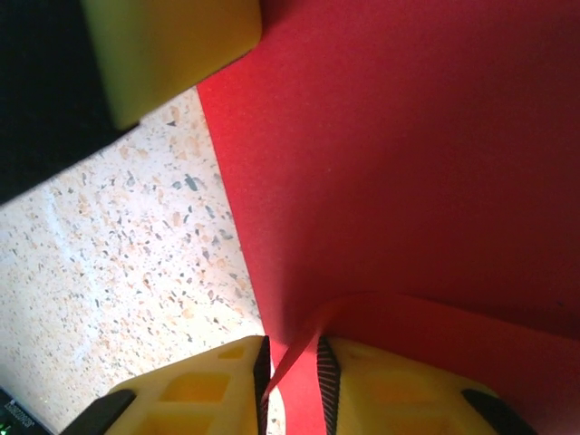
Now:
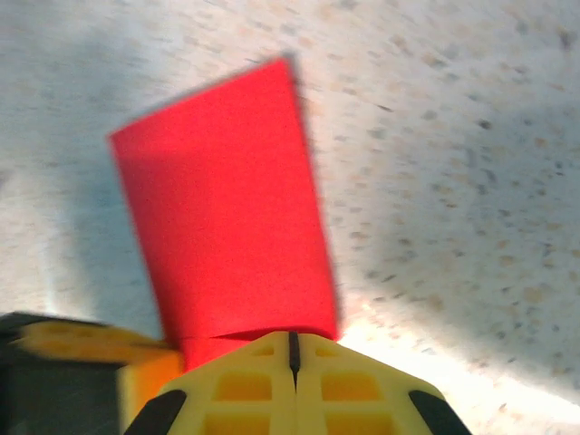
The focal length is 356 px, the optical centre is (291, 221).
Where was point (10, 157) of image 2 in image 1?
out of view
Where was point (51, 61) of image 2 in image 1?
out of view
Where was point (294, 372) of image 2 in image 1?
on the gripper
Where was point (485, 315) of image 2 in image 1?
out of view
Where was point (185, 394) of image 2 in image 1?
on the gripper
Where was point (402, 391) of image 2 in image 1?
on the gripper
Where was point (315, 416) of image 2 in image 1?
on the gripper
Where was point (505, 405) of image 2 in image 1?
out of view
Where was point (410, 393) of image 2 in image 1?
on the gripper
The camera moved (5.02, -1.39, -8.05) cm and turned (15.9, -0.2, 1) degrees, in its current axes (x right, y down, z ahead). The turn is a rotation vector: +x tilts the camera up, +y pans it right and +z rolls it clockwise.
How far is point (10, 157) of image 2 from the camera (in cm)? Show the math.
Same point in image 1: out of view, so can't triangulate
Depth ≈ 22.9 cm
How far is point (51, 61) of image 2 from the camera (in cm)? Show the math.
Same point in image 1: out of view, so can't triangulate
Depth ≈ 18.9 cm
